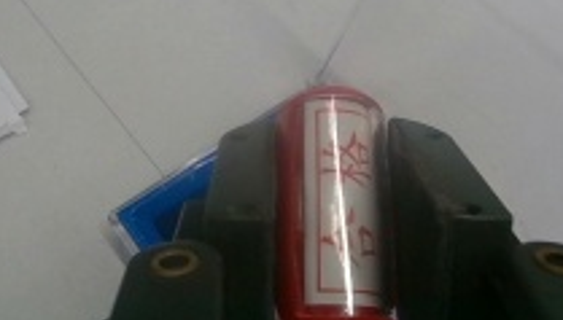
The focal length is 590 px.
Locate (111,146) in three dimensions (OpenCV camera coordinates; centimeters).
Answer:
(-6.1, -0.5, 21.0)

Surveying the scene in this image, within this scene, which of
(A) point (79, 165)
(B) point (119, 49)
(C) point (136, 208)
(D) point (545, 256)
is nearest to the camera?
(D) point (545, 256)

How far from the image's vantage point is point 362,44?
0.235m

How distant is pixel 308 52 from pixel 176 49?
5.2cm

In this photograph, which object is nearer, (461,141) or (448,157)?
(448,157)

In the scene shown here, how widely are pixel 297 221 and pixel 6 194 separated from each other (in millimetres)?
147

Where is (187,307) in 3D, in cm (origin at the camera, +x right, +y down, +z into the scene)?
(-1.0, 1.6, 6.3)

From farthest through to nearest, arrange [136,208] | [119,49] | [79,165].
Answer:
[119,49], [79,165], [136,208]

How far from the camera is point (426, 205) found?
0.078 meters

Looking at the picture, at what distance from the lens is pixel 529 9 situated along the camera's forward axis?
0.245 meters

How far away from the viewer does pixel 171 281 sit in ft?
0.220

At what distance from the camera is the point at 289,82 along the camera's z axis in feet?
0.740

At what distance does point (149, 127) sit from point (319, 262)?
0.141 m

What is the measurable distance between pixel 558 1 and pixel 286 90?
0.127 m

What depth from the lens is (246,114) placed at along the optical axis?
0.716 feet

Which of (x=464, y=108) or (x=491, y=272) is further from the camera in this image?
(x=464, y=108)

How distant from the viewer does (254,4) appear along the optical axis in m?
0.242

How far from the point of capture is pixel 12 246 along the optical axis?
0.192 meters

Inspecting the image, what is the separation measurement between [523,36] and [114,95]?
167 millimetres

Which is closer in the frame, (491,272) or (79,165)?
(491,272)

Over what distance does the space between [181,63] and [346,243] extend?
15.6 cm

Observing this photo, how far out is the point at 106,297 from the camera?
0.611 ft

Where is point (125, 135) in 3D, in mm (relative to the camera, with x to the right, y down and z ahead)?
(-57, -9, 212)
